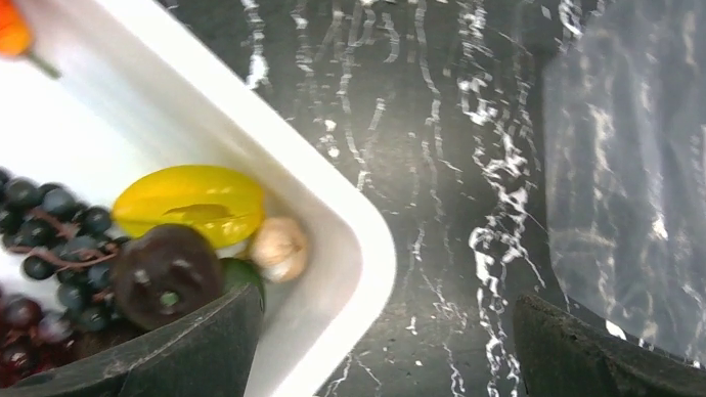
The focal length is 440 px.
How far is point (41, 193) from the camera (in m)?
0.280
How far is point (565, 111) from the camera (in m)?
0.413
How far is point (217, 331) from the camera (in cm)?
11.2
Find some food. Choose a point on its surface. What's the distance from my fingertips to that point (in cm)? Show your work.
Where the fingertips would meet: pixel (384, 297), depth ≈ 14.9 cm
Food: pixel (189, 201), depth ≈ 28.5 cm
Ahead = object depth − fingertip depth = 28.5 − 14.9 = 13.6 cm
Right of the fingertips ≈ -12.8 cm
Down from the fingertips ≈ -4.5 cm
Distance = √(ahead² + right² + down²) = √(13.6² + (-12.8)² + (-4.5)²) = 19.2 cm
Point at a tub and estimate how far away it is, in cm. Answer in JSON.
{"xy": [312, 187], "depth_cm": 21.6}
